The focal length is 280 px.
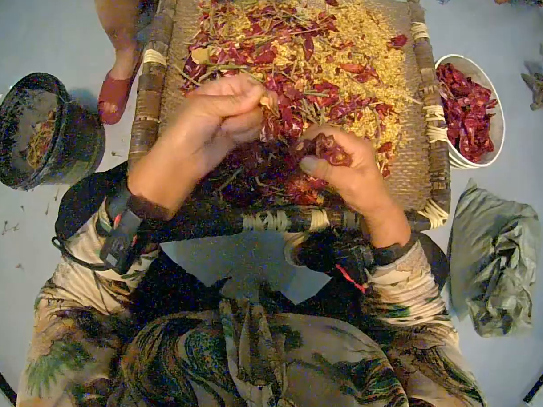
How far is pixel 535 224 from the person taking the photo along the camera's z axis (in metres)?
0.67

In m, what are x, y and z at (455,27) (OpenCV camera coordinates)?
(0.913, -0.949, 0.969)

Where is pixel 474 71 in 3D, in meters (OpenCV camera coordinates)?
(0.545, -0.376, 0.536)

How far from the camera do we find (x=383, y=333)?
1.011 feet

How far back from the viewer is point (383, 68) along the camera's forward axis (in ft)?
1.68

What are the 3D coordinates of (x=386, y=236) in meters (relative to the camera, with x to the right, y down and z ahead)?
(0.133, 0.040, 0.299)

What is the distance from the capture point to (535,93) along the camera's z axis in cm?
97.0

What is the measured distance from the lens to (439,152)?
0.46 metres

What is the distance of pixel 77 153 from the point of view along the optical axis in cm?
64.8

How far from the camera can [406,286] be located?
304 mm

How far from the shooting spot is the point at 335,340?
0.24 metres

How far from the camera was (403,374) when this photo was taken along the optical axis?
207 millimetres
